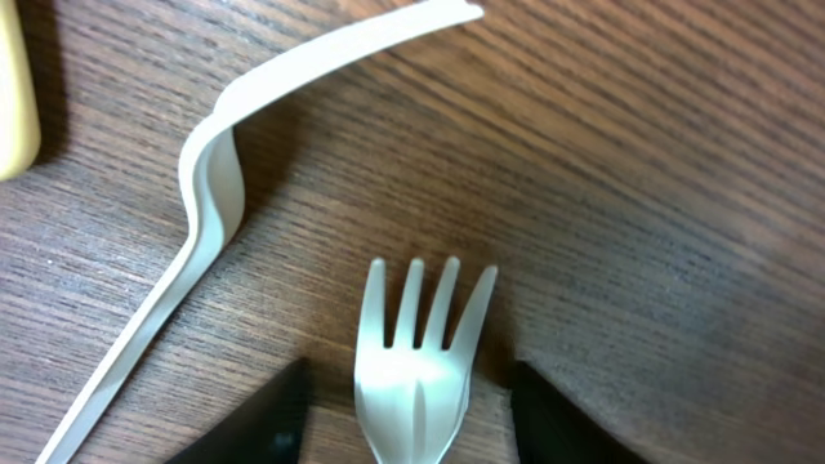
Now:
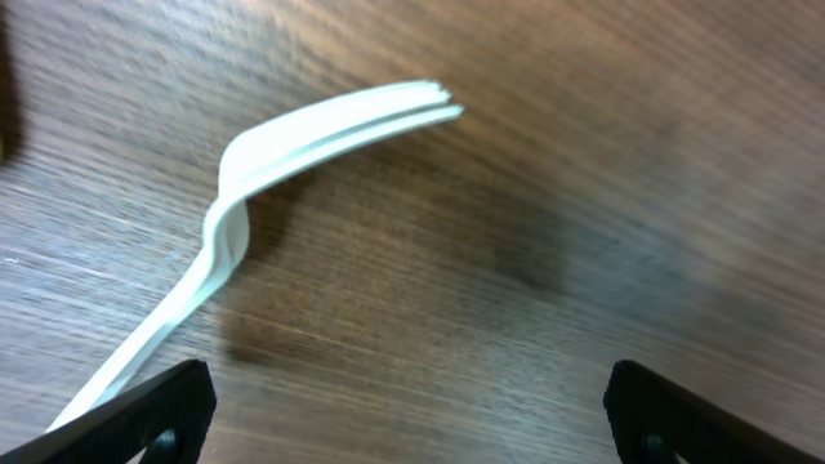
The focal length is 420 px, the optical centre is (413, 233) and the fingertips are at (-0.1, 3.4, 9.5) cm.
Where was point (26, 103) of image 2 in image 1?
[74, 96]
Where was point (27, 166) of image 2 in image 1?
[72, 163]
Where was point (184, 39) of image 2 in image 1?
[240, 25]
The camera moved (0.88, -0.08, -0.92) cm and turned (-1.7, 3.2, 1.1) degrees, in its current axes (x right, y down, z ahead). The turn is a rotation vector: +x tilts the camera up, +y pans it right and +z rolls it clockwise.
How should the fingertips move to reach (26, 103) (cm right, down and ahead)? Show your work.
Same point in image 1: (74, 96)
Lens distortion: small
Without the rotation = (74, 96) rotated by (1.7, -3.2, -1.1) degrees = (27, 82)
Disparity in y = 82 - 103 = -21 px
Pixels from centre = 82 - 233 = -151 px
Depth = (focal length × move down - pixels from centre × move ahead) / disparity = (420 × (-0.08) - (-151) × (-0.92)) / (-21) = (-33.6 - 138.92) / (-21) = -172.52 / (-21) = 8.2 cm
Right of the camera = (x - centre x) × depth / focal length = (26 - 413) × 8.2 / 420 = -7.6 cm
Down from the camera = (y - centre y) × depth / focal length = (103 - 233) × 8.2 / 420 = -2.5 cm
Offset = (right, down, depth) - fingertips = (-7.6, -2.5, 8.2) - (-0.1, 3.4, 9.5) = (-7.5, -5.9, -1.3) cm
Between the fingers? no
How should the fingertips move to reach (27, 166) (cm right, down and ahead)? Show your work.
Same point in image 1: (72, 163)
Lens distortion: small
Without the rotation = (72, 163) rotated by (1.7, -3.2, -1.1) degrees = (28, 153)
Disparity in y = 153 - 166 = -13 px
Pixels from centre = 153 - 233 = -80 px
Depth = (focal length × move down - pixels from centre × move ahead) / disparity = (420 × (-0.08) - (-80) × (-0.92)) / (-13) = (-33.6 - 73.6) / (-13) = -107.2 / (-13) = 8.2 cm
Right of the camera = (x - centre x) × depth / focal length = (27 - 413) × 8.2 / 420 = -7.5 cm
Down from the camera = (y - centre y) × depth / focal length = (166 - 233) × 8.2 / 420 = -1.3 cm
Offset = (right, down, depth) - fingertips = (-7.5, -1.3, 8.2) - (-0.1, 3.4, 9.5) = (-7.4, -4.7, -1.3) cm
Between the fingers? no
